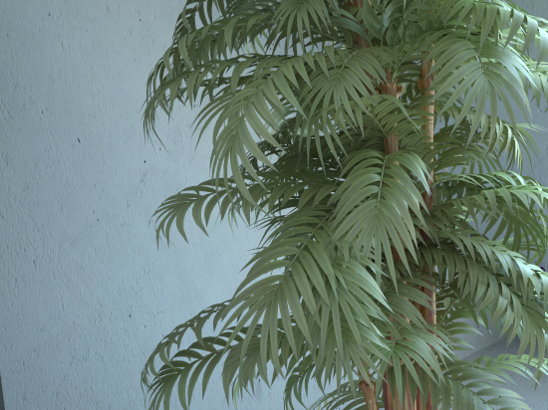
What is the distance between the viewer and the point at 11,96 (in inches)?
89.9

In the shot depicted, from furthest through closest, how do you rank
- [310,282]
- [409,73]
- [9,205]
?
[9,205] → [409,73] → [310,282]

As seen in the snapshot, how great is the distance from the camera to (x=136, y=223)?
2.54m

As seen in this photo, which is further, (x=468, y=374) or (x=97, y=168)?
(x=97, y=168)

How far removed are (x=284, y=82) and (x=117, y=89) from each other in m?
1.26

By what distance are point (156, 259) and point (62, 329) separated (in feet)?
1.10

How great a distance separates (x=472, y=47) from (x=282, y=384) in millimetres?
1853

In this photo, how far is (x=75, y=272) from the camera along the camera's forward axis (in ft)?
7.98

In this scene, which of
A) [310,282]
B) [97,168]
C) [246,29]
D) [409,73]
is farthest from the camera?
[97,168]

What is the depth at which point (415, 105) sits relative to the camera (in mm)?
1619

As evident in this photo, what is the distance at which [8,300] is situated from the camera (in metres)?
2.32

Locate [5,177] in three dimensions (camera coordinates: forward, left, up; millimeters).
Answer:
(2289, 680, 71)

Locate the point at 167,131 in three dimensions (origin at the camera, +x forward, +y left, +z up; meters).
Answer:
(2.59, 0.31, 0.21)

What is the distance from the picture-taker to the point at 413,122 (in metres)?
1.45

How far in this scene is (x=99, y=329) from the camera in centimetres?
249

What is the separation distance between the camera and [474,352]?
11.8 ft

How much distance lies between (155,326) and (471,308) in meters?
1.20

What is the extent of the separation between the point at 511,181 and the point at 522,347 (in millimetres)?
322

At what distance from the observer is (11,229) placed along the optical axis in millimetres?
2309

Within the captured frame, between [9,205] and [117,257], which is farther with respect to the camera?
[117,257]

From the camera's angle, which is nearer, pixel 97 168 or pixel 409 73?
pixel 409 73

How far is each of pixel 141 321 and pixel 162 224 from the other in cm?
117

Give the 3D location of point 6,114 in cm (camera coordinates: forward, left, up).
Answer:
(228, 68, 23)
